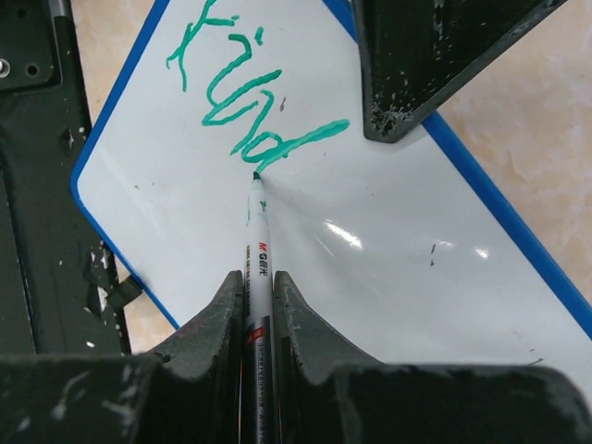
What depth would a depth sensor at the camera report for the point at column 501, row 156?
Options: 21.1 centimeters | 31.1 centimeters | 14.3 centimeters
31.1 centimeters
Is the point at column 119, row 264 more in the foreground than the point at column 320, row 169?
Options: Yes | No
No
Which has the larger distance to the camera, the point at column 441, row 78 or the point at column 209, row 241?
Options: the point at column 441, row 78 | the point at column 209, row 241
the point at column 209, row 241
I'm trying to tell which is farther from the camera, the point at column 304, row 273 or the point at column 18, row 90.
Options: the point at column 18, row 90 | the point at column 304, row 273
the point at column 18, row 90
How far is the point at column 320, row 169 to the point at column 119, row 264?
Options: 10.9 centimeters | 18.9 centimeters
18.9 centimeters
